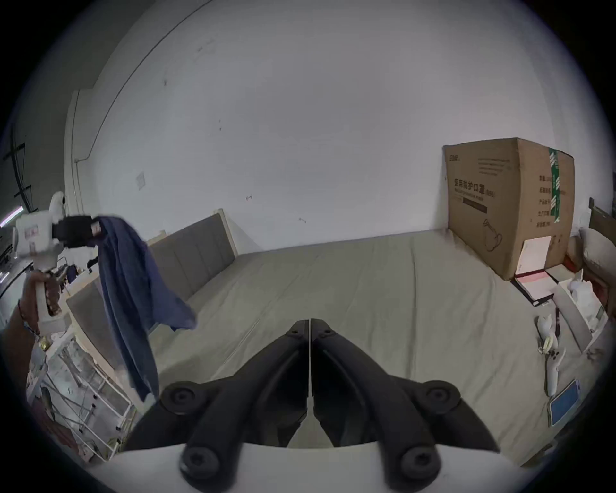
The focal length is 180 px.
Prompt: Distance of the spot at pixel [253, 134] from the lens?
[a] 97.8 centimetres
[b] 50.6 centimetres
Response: [a] 97.8 centimetres

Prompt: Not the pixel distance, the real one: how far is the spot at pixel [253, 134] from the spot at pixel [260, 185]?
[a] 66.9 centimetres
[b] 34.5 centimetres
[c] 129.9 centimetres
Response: [b] 34.5 centimetres

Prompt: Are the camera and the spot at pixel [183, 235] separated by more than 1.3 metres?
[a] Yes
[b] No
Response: [b] No

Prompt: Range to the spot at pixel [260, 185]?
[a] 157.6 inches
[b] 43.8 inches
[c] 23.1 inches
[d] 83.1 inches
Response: [b] 43.8 inches

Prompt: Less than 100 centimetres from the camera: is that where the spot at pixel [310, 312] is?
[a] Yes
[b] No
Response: [a] Yes

